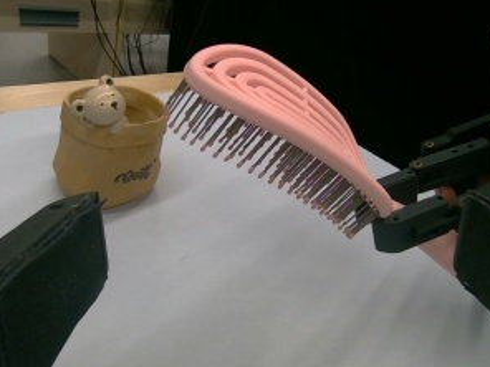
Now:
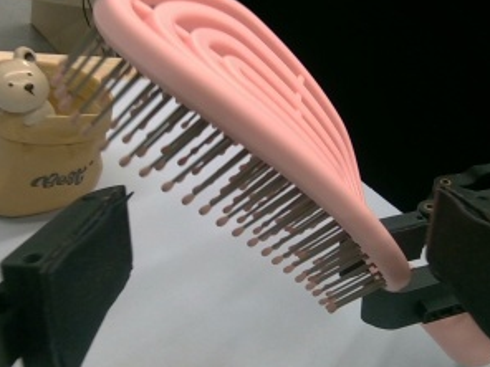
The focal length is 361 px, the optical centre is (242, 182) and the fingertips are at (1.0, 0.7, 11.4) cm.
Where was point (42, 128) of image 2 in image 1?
[122, 135]
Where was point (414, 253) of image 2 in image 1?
[410, 199]
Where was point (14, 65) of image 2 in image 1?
[100, 89]
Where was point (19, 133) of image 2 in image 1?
[106, 140]
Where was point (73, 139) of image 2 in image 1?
[142, 142]
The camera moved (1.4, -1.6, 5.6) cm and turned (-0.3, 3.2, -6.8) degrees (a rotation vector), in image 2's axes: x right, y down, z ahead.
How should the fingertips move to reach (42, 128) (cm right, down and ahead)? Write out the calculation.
Same point in image 1: (122, 135)
Lens distortion: small
Without the rotation = (122, 135) rotated by (0.3, -3.2, 6.8) degrees = (106, 117)
Parallax in x = 106 - 42 = 64 px
Pixels from centre = 106 - 242 = -136 px
Depth = (focal length * move right - pixels from centre * move ahead) / parallax = (361 * 1.4 - (-136) * 5.6) / 64 = (505.4 - (-761.6)) / 64 = 1267 / 64 = 19.8 cm
Right of the camera = (x - centre x) * depth / focal length = (42 - 242) * 19.8 / 361 = -11.0 cm
Down from the camera = (y - centre y) * depth / focal length = (128 - 182) * 19.8 / 361 = -3.0 cm
Offset = (right, down, depth) - fingertips = (-11.0, -3.0, 19.8) - (1.0, 0.7, 11.4) = (-12.0, -3.7, 8.4) cm
Would the fingertips close on that exact spot? no
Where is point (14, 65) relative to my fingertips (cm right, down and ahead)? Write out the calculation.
Same point in image 1: (100, 89)
Lens distortion: small
Without the rotation = (100, 89) rotated by (0.3, -3.2, 6.8) degrees = (89, 67)
Parallax in x = 89 - 14 = 75 px
Pixels from centre = 89 - 242 = -153 px
Depth = (focal length * move right - pixels from centre * move ahead) / parallax = (361 * 1.4 - (-153) * 5.6) / 75 = (505.4 - (-856.8)) / 75 = 1362.2 / 75 = 18.2 cm
Right of the camera ~ -11.7 cm
Down from the camera ~ -5.9 cm
Offset = (right, down, depth) - fingertips = (-11.7, -5.9, 18.2) - (1.0, 0.7, 11.4) = (-12.7, -6.6, 6.8) cm
Would the fingertips close on that exact spot? no
